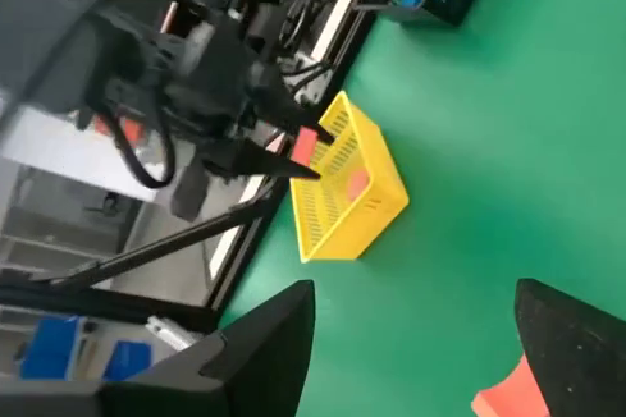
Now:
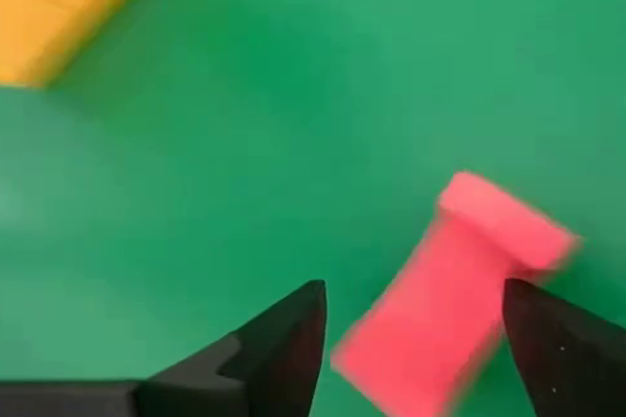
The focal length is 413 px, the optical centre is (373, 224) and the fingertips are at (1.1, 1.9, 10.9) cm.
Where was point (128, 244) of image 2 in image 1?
[386, 342]
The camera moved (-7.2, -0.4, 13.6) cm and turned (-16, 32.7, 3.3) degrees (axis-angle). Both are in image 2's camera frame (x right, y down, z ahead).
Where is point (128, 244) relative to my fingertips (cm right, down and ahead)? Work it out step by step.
In image 1: (386, 342)
Lens distortion: small
Without the rotation = (386, 342) rotated by (16, -32.7, -3.3) degrees = (134, 236)
Disparity in y = 236 - 244 = -8 px, too small to triangulate
Depth ~ 17.9 cm
Right of the camera = (x - centre x) * depth / focal length = (128 - 373) * 17.9 / 413 = -10.6 cm
Down from the camera = (y - centre y) * depth / focal length = (244 - 224) * 17.9 / 413 = 0.9 cm
Offset = (right, down, depth) - fingertips = (-10.6, 0.9, 17.9) - (1.1, 1.9, 10.9) = (-11.7, -1.0, 7.0) cm
Is that point where the fingertips would close? no
